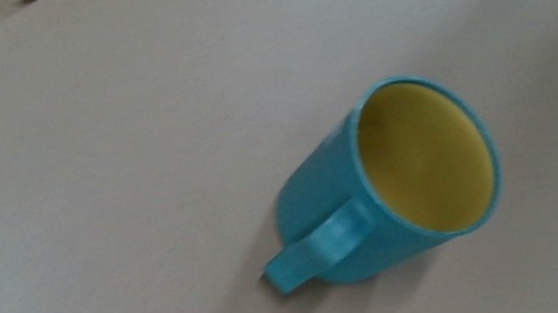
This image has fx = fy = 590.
how long the cup at (403, 178) in real life
Measure in metres. A rough figure will do. Answer in a sentence. The true length of the cup at (403, 178), not its pixel size, is 0.12 meters.
Jaw opening for the cup at (403, 178), in metres? A rough figure will do. Answer in a sentence. Measured across, the cup at (403, 178) comes to 0.07 meters.
Find the distance between the cup at (403, 178) and the camera. Measure in metres. A rough figure will do. Answer in a sentence. The camera sees the cup at (403, 178) at a depth of 0.32 meters.
